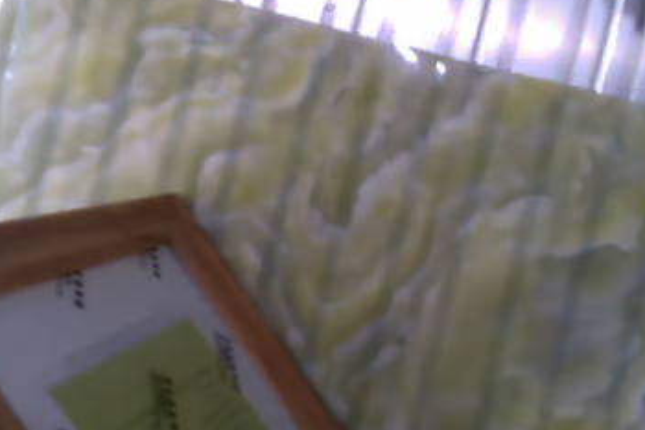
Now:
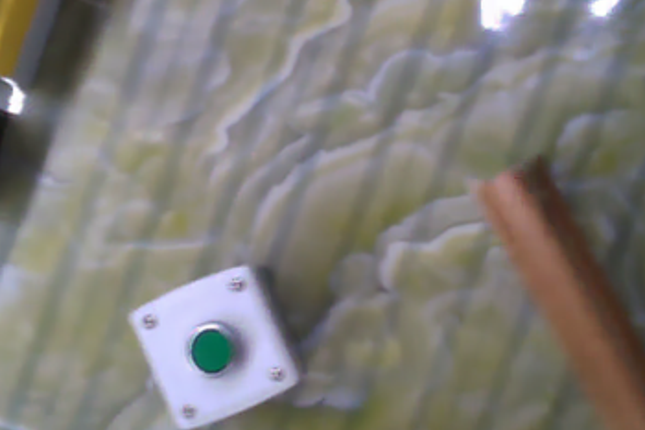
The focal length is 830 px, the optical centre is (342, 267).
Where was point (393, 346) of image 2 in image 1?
hidden
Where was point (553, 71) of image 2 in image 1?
[186, 114]
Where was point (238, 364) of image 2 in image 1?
out of view
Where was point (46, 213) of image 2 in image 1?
out of view
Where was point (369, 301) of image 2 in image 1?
hidden
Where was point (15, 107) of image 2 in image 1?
out of view
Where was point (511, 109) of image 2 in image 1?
[149, 155]
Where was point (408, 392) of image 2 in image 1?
out of view
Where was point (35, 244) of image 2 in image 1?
out of view
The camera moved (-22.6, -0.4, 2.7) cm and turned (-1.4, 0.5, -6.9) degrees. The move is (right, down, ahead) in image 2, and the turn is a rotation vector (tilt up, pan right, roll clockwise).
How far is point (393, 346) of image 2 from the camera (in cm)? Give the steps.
Same point in image 1: hidden, so can't triangulate
Depth ≈ 52.2 cm
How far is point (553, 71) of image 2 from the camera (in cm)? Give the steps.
Same point in image 1: (186, 114)
Lens distortion: small
Corrected for the turn = (186, 114) rotated by (1.4, -0.5, 6.9) degrees = (199, 74)
Disparity in x = 199 - 553 = -354 px
Pixels from centre = 199 - 342 = -143 px
Depth = (focal length · move right - pixels from centre · move ahead) / disparity = (830 · (-22.6) - (-143) · 2.7) / (-354) = (-18758 - (-386.1)) / (-354) = -18371.9 / (-354) = 51.9 cm
